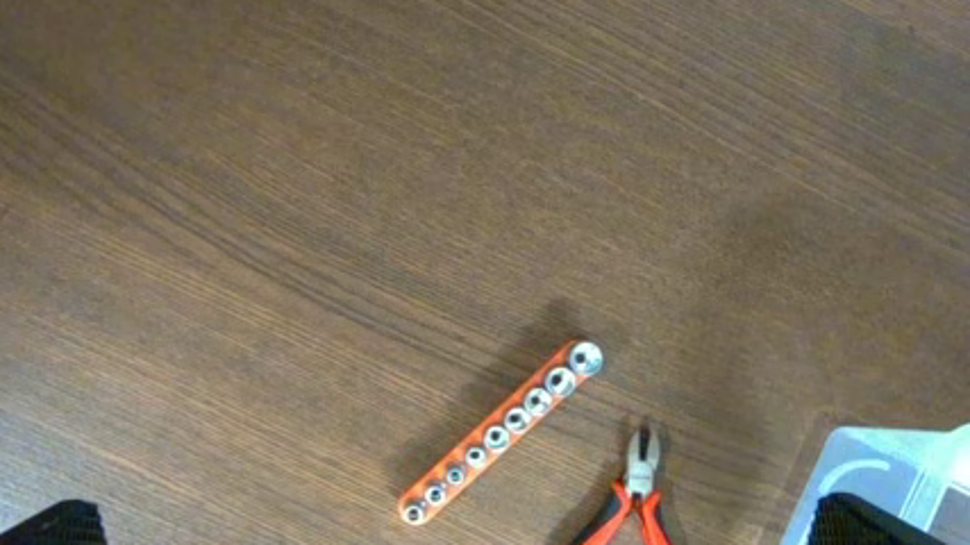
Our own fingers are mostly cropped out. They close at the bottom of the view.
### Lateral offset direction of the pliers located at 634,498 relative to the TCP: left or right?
Right.

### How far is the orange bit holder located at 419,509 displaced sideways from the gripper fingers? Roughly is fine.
Left by 0.02 m.

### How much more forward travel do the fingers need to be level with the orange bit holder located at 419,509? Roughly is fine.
0.19 m.

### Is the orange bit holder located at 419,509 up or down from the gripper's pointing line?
Down.

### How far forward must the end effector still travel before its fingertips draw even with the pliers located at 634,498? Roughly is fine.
0.20 m.

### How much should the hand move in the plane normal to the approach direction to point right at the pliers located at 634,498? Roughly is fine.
Right by 0.08 m; down by 0.18 m.

